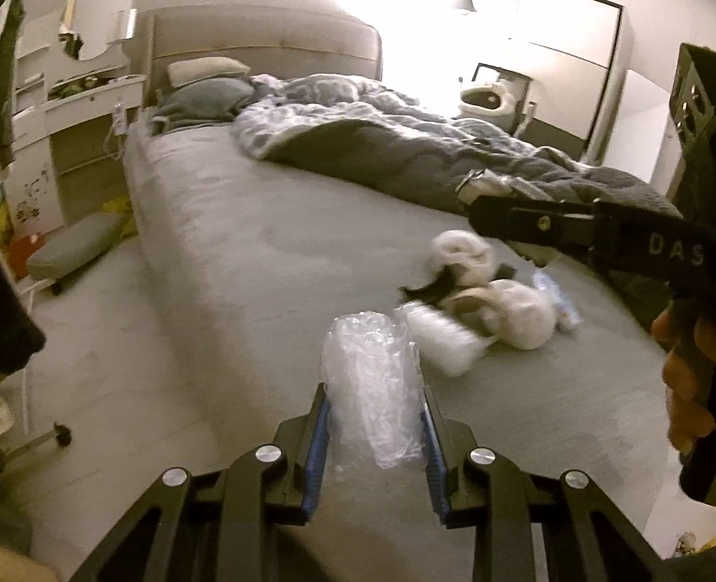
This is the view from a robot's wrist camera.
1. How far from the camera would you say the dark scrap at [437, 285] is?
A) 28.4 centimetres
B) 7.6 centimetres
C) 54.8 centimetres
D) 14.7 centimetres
A
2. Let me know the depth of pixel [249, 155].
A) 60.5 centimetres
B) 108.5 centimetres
A
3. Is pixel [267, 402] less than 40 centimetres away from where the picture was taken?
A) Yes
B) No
A
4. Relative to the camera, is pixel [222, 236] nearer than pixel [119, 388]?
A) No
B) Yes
B
